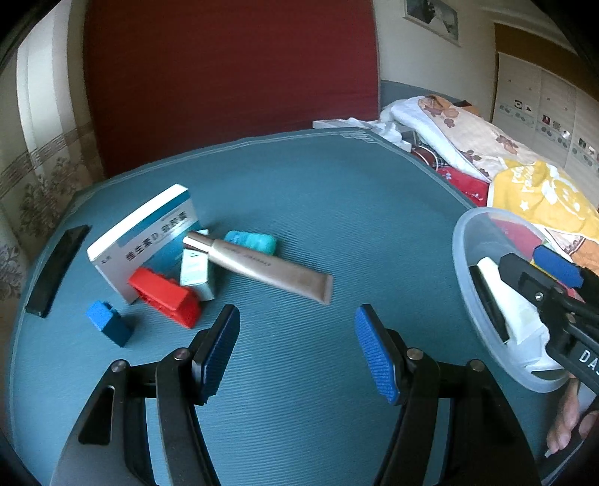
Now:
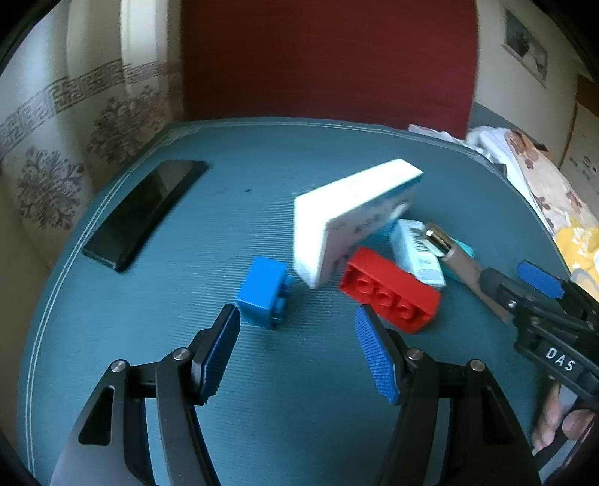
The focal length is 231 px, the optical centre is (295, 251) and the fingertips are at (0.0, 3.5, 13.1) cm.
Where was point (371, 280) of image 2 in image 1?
[146, 292]
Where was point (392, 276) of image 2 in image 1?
[155, 285]
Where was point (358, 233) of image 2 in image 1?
[134, 258]
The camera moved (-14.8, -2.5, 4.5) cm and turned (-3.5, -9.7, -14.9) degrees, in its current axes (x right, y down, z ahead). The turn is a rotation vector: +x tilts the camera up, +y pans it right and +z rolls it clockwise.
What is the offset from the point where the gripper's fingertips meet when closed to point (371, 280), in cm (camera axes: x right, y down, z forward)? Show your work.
Same point in image 1: (146, 292)
Lens distortion: too large to triangulate
Estimated depth: about 13.9 cm
Right of the camera: about 4.8 cm
Down from the camera: about 1.9 cm
From the fingertips = (right, down, depth) - fingertips = (4.8, 1.9, 13.9) - (0.0, 3.5, 13.1) = (4.8, -1.6, 0.8) cm
Would closing now pinch that exact spot? maybe
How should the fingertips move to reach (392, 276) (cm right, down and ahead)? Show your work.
Same point in image 1: (155, 285)
Lens distortion: too large to triangulate
Estimated depth: about 13.2 cm
Right of the camera: about 5.9 cm
Down from the camera: about 1.5 cm
From the fingertips = (right, down, depth) - fingertips = (5.9, 1.5, 13.2) - (0.0, 3.5, 13.1) = (5.9, -2.0, 0.1) cm
Would closing now pinch that exact spot? no
